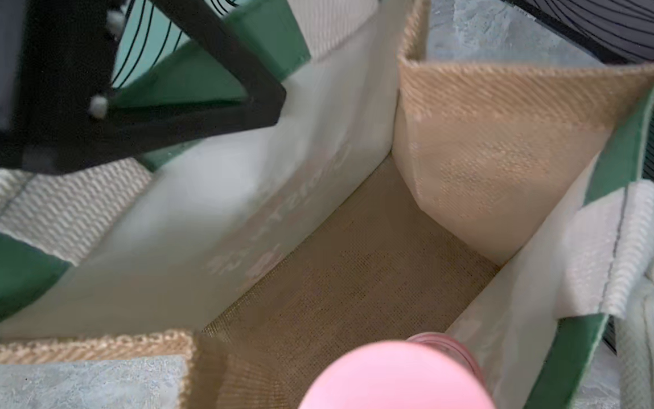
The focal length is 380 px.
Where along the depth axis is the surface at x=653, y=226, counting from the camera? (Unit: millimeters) 98 millimeters
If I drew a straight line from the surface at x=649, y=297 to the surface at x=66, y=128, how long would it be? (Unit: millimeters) 164 millimeters
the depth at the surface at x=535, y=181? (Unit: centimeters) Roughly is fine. 18 centimeters
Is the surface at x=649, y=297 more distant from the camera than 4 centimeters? Yes
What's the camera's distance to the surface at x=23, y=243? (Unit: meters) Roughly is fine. 0.14 meters
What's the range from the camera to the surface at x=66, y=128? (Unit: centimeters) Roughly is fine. 11 centimeters
